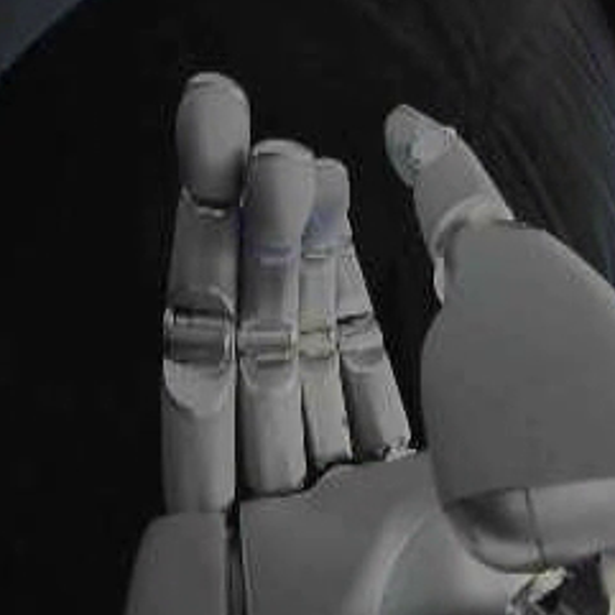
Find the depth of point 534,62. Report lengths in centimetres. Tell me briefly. Point 534,62 lies at roughly 98.6 centimetres from the camera.
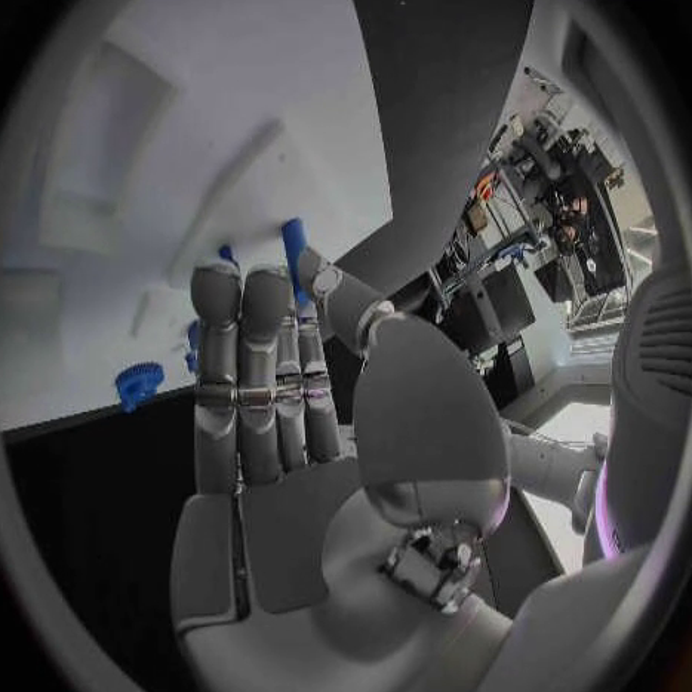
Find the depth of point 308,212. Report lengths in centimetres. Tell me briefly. Point 308,212 lies at roughly 13.8 centimetres from the camera.
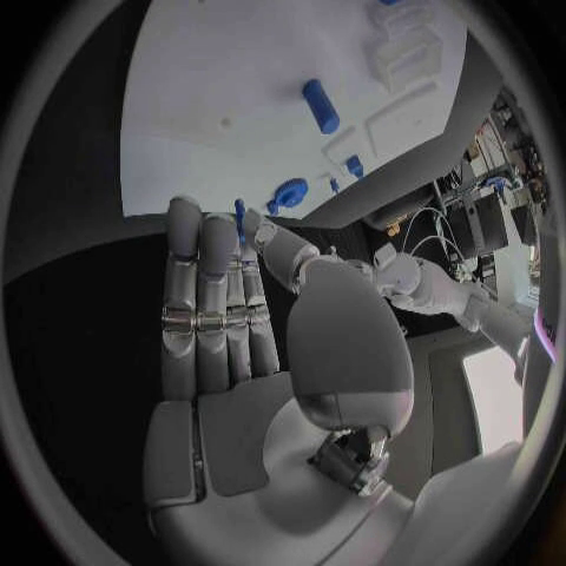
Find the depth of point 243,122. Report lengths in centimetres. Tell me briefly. Point 243,122 lies at roughly 11.8 centimetres from the camera.
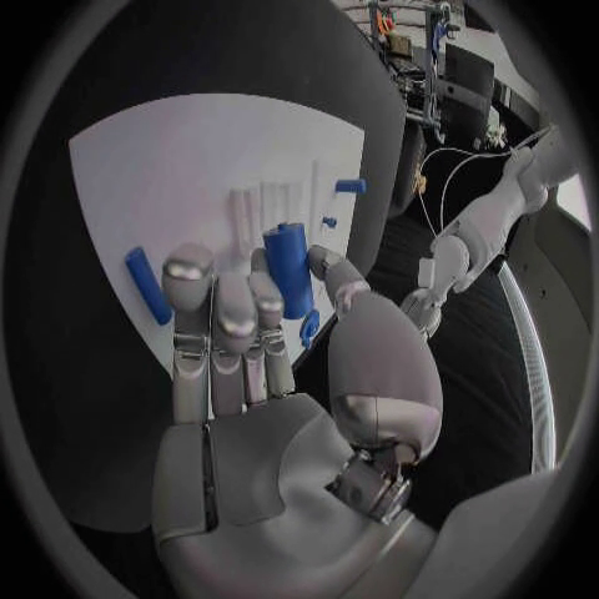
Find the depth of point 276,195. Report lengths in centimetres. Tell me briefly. Point 276,195 lies at roughly 16.3 centimetres from the camera.
